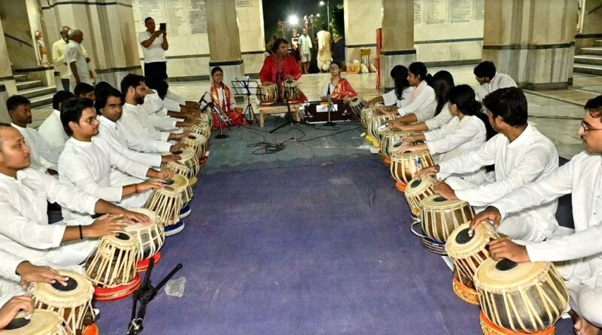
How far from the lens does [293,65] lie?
26.8ft

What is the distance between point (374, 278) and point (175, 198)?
1.53 meters

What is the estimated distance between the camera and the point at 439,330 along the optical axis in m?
2.38

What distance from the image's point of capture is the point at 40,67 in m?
11.9

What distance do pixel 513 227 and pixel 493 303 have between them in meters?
0.79

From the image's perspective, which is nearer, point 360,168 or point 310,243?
point 310,243

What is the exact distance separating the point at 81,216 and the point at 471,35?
48.6 feet

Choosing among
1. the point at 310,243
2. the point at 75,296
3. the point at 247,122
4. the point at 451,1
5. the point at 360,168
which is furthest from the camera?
the point at 451,1

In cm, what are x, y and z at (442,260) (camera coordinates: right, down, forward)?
(92, 60, 308)

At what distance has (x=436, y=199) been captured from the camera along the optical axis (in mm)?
2984

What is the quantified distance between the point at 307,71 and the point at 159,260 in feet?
44.2

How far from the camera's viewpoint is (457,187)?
3.23m

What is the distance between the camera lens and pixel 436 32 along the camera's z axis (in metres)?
15.3

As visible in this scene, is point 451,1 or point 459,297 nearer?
point 459,297

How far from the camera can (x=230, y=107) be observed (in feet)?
25.2

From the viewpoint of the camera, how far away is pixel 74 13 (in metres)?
8.88

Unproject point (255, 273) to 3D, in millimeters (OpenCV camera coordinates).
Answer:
(-293, 683, 3051)

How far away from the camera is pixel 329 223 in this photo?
3768 millimetres

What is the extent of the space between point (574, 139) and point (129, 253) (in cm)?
514

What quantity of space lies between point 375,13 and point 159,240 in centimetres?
1376

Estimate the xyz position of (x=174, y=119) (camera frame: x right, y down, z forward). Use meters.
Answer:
(-1.59, -0.60, 5.93)

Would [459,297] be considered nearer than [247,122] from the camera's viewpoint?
Yes

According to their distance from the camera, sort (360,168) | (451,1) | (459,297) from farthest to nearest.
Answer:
(451,1) → (360,168) → (459,297)
